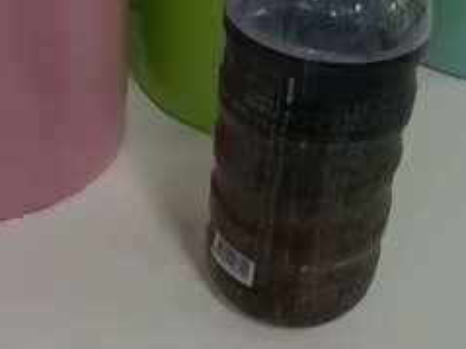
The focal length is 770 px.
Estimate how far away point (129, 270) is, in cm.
31.0
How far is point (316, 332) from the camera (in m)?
0.289
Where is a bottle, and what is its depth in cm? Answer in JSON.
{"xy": [326, 36], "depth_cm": 22.7}
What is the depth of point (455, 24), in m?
0.449
